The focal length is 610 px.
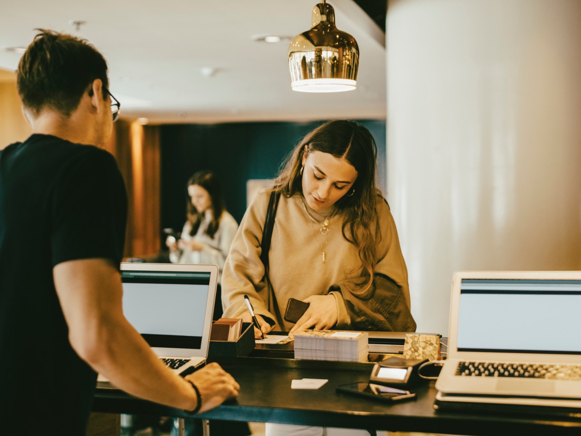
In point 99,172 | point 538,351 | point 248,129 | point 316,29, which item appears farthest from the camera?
point 248,129

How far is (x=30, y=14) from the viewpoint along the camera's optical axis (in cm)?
427

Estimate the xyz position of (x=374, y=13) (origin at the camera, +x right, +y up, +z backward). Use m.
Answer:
(0.72, 1.75, -5.19)

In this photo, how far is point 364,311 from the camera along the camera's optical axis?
6.69 ft

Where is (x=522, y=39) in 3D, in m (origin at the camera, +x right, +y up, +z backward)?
(1.29, 0.99, -3.36)

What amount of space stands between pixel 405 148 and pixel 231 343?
2332 mm

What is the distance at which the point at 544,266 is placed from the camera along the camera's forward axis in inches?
131

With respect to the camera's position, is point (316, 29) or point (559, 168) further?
point (559, 168)

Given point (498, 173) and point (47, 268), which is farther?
point (498, 173)

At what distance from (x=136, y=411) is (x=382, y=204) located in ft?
3.91

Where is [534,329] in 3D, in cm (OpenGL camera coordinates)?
(61, -28, -152)

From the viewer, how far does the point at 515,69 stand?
133 inches

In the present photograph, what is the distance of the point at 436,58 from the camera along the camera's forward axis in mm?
3566

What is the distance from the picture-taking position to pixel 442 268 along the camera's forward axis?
11.7 ft

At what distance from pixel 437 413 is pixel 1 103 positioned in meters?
7.43

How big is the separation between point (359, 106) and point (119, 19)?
5.59m

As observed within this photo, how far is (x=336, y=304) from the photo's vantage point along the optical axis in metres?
2.00

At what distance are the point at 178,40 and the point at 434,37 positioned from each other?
7.76 feet

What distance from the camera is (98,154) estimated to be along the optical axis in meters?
1.07

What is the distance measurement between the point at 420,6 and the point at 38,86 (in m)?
3.00

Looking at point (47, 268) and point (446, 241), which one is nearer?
point (47, 268)

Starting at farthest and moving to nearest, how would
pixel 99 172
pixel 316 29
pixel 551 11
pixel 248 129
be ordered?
1. pixel 248 129
2. pixel 551 11
3. pixel 316 29
4. pixel 99 172

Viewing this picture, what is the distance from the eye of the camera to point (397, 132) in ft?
12.6
